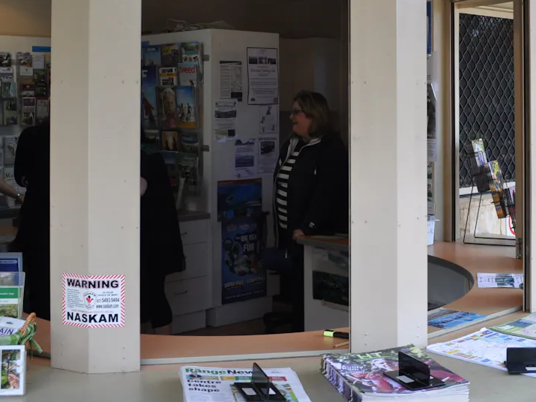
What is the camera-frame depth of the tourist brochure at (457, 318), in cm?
361.3
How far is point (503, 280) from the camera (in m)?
4.25
